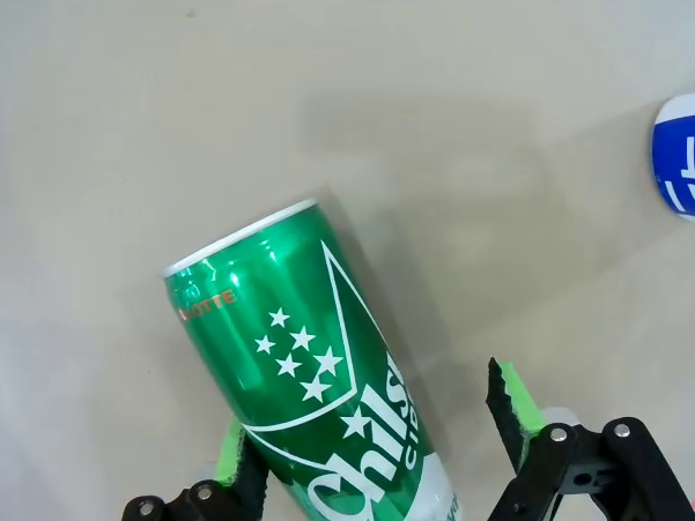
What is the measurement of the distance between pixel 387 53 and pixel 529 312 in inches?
4.16

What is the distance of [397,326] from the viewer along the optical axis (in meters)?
0.15

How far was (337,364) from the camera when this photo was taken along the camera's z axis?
0.10 m

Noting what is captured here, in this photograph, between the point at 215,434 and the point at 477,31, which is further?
the point at 215,434

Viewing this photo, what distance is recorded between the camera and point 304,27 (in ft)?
0.42

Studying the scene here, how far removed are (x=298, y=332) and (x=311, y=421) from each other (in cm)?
2.5

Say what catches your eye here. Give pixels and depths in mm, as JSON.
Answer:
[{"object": "green can", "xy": [311, 365], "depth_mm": 101}, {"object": "blue can", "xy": [687, 158], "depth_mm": 108}]

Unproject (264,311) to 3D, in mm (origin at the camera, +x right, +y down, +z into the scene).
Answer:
(-20, 12, 98)

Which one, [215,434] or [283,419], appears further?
[215,434]

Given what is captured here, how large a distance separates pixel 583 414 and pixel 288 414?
0.13 metres

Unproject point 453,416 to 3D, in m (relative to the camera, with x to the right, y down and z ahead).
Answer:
(0.043, 0.063, 0.158)

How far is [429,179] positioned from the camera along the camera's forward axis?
138 millimetres

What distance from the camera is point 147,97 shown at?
135mm

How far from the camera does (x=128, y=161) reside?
141mm

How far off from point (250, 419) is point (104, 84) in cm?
13.4

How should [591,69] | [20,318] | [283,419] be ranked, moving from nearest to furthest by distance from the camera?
[283,419] → [591,69] → [20,318]

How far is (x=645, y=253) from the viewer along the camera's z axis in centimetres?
13.9

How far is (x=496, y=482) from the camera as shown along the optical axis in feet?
0.54
